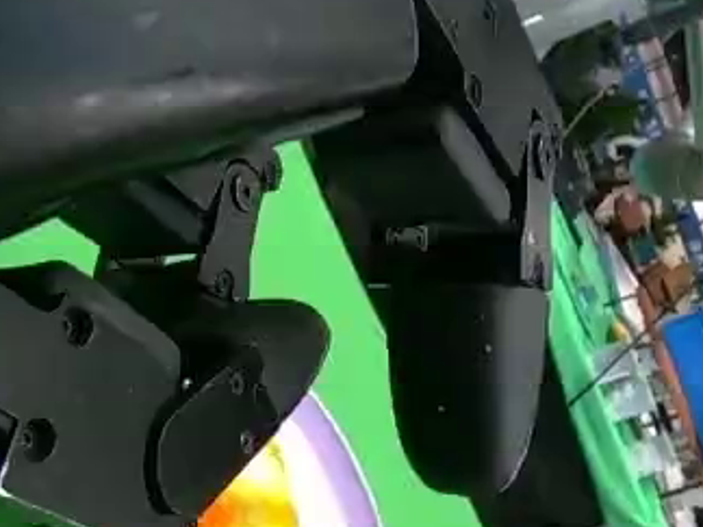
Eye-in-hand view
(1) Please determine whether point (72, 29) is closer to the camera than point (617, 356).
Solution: Yes
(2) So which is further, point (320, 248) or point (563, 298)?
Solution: Point (563, 298)
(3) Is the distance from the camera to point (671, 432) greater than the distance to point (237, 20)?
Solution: Yes
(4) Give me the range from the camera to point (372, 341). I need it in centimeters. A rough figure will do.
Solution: Around 63 cm
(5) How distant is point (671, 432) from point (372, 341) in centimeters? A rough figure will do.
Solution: Around 71 cm
